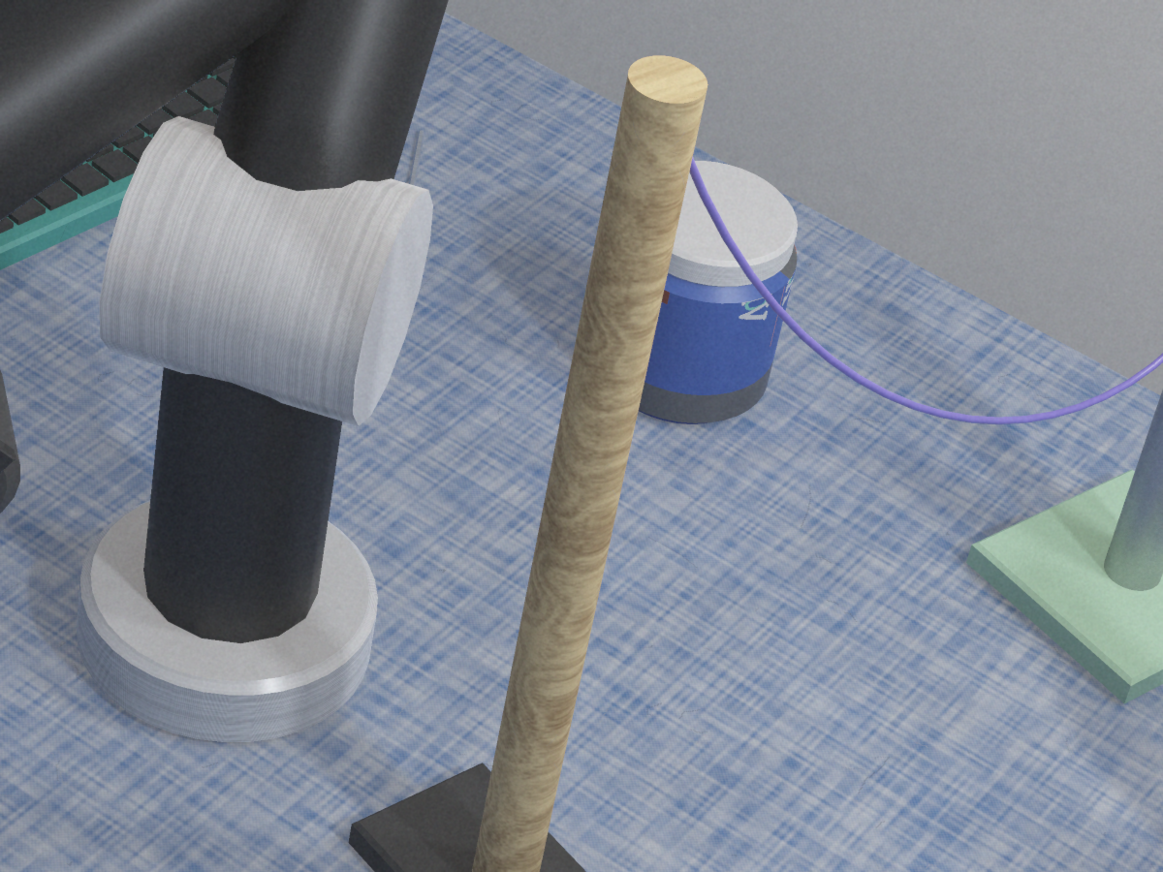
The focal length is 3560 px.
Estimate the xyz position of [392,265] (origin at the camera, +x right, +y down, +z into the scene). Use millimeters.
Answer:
(-70, -63, 1314)

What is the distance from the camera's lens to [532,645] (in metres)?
1.284

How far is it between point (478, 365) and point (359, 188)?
0.323 m

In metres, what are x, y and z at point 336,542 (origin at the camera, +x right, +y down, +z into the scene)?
(-0.102, 0.044, 1.482)

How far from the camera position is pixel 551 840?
1.401 m

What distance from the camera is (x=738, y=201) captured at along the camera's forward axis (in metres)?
1.600

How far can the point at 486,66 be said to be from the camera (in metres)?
1.817

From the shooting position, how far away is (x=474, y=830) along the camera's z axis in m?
1.399

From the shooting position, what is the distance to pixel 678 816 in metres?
1.442

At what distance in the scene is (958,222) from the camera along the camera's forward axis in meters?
2.053

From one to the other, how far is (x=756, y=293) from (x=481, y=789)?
28.7 cm

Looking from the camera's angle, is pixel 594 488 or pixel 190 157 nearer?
pixel 594 488

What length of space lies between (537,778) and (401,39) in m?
0.280

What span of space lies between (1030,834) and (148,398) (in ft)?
1.428

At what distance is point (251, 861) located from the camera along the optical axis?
1.389 meters

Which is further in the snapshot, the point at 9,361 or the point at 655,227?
the point at 9,361

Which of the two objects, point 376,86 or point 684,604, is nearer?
point 376,86

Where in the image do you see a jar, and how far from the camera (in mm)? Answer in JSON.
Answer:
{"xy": [718, 301], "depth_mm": 1574}
